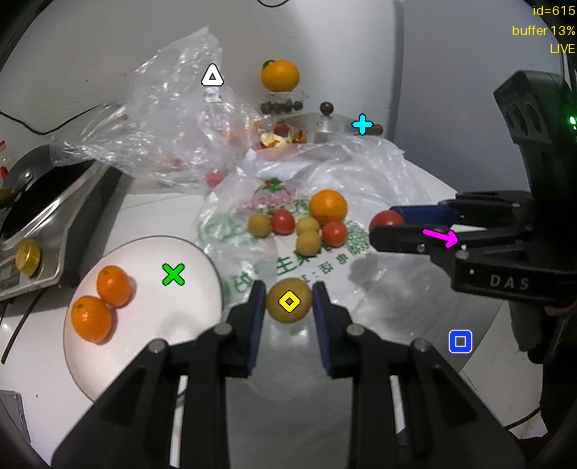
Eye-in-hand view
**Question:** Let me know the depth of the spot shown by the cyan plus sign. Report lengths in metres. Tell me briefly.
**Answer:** Maybe 0.405 m.

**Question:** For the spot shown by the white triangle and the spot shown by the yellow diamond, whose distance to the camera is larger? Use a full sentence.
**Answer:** I'd go with the spot shown by the white triangle.

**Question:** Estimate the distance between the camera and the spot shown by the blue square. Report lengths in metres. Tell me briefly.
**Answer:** I'd say 0.139 m.

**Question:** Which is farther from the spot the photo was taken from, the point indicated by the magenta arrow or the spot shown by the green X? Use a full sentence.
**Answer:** I'd go with the spot shown by the green X.

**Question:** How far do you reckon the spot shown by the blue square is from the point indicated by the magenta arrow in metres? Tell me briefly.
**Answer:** approx 0.137 m

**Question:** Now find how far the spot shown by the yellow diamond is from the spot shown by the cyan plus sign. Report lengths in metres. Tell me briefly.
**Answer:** Looks like 0.426 m.

